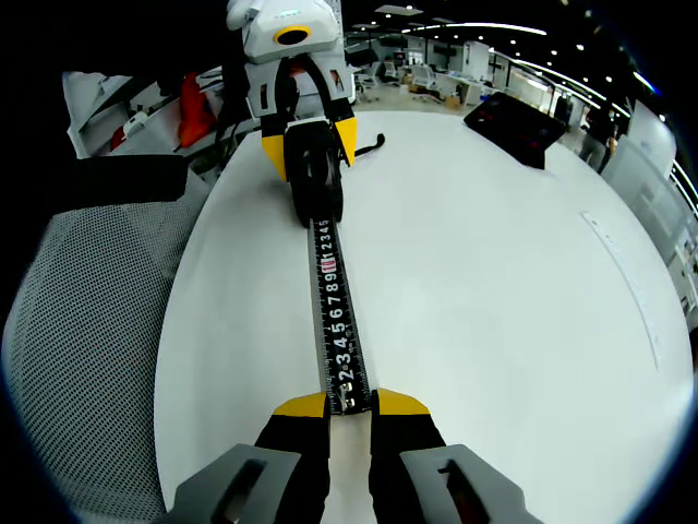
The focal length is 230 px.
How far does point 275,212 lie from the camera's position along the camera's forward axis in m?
0.231

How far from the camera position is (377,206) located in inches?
8.83

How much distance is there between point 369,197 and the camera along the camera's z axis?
235mm

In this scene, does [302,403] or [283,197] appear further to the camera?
[283,197]

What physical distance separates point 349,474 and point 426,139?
445mm

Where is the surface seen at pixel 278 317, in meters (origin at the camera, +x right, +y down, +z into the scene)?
(-0.053, 0.029, 0.160)

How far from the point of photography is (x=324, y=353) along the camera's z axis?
0.134 meters

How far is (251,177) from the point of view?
28.6 centimetres

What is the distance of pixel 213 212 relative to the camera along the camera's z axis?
245mm

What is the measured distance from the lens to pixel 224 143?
37.56 inches

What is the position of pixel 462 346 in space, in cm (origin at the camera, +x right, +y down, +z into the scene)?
(7.6, 4.7, 14.0)

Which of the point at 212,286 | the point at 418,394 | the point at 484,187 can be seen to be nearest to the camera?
the point at 418,394

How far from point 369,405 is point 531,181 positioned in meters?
0.393

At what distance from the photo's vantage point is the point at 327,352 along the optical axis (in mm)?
134

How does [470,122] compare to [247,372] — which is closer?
[247,372]

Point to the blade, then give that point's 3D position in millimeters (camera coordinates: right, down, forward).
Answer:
(334, 316), at (-12, 25, 149)

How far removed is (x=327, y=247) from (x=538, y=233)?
236mm

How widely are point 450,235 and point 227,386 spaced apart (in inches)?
8.74
